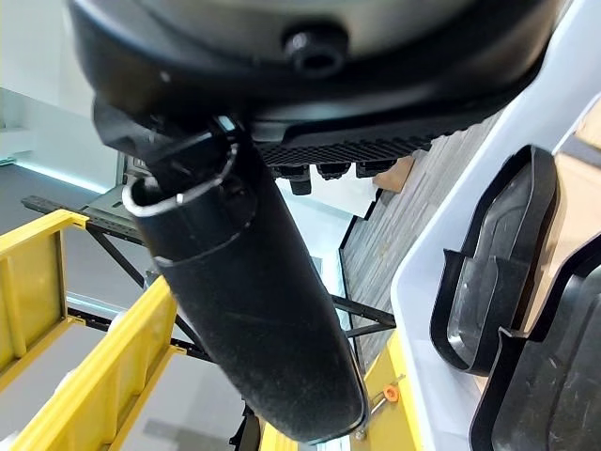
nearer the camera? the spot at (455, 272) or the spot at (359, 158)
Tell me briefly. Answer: That would be the spot at (359, 158).
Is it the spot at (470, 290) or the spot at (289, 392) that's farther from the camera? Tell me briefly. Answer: The spot at (470, 290), it's more distant.
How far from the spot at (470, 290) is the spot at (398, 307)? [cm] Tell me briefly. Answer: That's roughly 10.2 cm.
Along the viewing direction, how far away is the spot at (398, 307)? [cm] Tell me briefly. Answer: Roughly 42.3 cm.
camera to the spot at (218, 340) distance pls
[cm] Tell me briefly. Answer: 6.6 cm.
